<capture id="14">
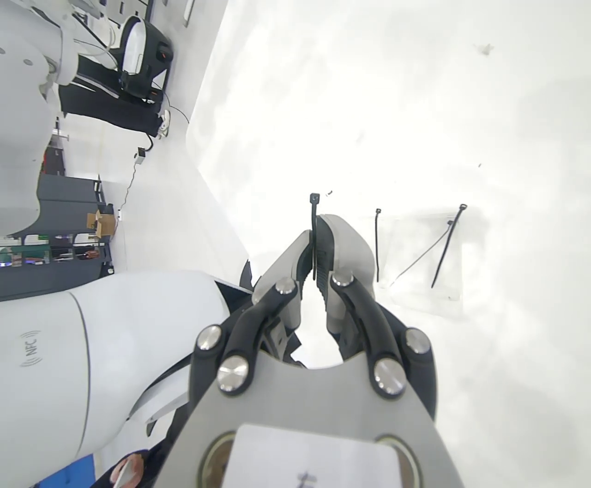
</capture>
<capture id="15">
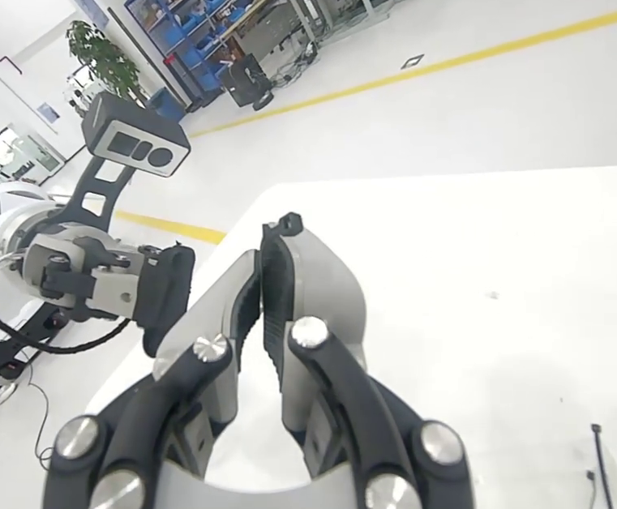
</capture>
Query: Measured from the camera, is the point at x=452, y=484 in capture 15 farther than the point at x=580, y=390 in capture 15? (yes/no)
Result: no
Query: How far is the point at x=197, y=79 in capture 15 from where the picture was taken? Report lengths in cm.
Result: roughly 463.7 cm
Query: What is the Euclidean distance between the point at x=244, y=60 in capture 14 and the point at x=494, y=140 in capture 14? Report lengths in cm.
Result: roughly 44.2 cm
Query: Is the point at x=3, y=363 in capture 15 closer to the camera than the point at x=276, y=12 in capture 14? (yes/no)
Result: no
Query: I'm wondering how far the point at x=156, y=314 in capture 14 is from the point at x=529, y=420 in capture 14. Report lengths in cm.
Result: roughly 46.7 cm
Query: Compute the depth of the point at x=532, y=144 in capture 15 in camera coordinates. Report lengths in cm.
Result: roughly 147.4 cm
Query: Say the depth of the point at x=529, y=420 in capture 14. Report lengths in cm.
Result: roughly 17.6 cm
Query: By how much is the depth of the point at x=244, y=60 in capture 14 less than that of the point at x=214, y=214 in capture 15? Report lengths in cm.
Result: 215.7 cm
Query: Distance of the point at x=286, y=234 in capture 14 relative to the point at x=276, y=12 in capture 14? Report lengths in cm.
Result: roughly 37.4 cm
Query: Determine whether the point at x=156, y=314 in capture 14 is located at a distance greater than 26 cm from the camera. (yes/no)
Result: yes
